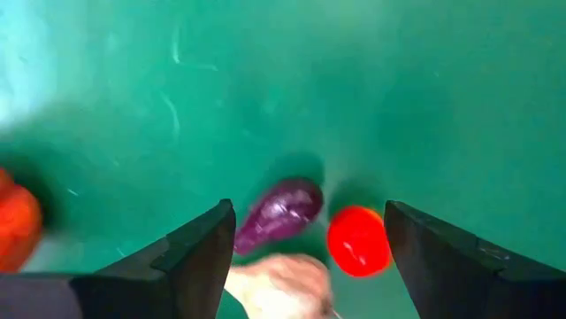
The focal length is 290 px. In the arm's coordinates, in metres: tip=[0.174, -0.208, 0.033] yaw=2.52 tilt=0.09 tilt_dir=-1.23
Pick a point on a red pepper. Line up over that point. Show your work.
Red pepper: pixel (356, 237)
Spot straight below the gripper: (311, 186)
Offset right in the picture: about 0.020 m
Offset up in the picture: about -0.019 m
Picture right, in the arm's axes = (cos(yaw), sin(yaw)) = (cos(2.52), sin(2.52)) = (-0.813, 0.582)
Picture up, in the arm's axes = (-sin(yaw), cos(yaw)) = (-0.582, -0.813)
Move = offset right * picture right + offset up * picture up = 0.020 * (-0.813, 0.582) + (-0.019) * (-0.582, -0.813) = (-0.005, 0.027) m
Target = tip + move = (0.174, -0.208) + (-0.005, 0.027) = (0.169, -0.181) m
Length of the move = sqrt((-0.005)^2 + 0.027^2) = 0.027 m
Lined up before the move (within 0.02 m)? 0.027 >= 0.02, so no
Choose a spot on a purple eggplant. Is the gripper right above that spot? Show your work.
Purple eggplant: pixel (287, 207)
Spot straight below the gripper: (311, 186)
Offset right in the picture: about -0.011 m
Offset up in the picture: about -0.009 m
Picture right, in the arm's axes = (cos(yaw), sin(yaw)) = (cos(2.52), sin(2.52)) = (-0.813, 0.582)
Picture up, in the arm's axes = (-sin(yaw), cos(yaw)) = (-0.582, -0.813)
Move = offset right * picture right + offset up * picture up = -0.011 * (-0.813, 0.582) + (-0.009) * (-0.582, -0.813) = (0.014, 0.001) m
Target = tip + move = (0.174, -0.208) + (0.014, 0.001) = (0.188, -0.207) m
Length of the move = sqrt(0.014^2 + 0.001^2) = 0.014 m
Lined up (within 0.02 m)? 0.014 < 0.02, so yes
